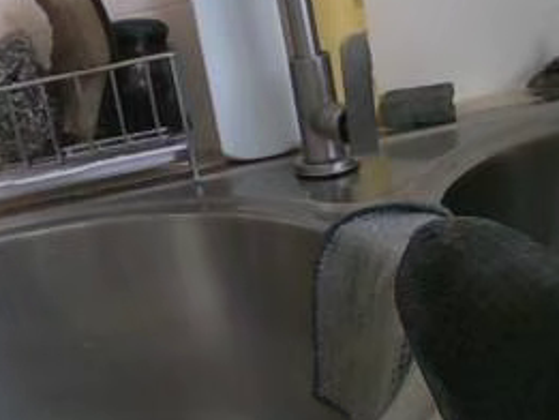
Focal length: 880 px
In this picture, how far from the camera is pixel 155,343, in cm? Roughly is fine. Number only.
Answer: 52
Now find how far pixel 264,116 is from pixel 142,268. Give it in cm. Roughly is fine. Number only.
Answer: 13
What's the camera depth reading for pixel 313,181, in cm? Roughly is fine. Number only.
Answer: 52
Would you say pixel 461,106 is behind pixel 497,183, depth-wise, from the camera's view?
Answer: Yes
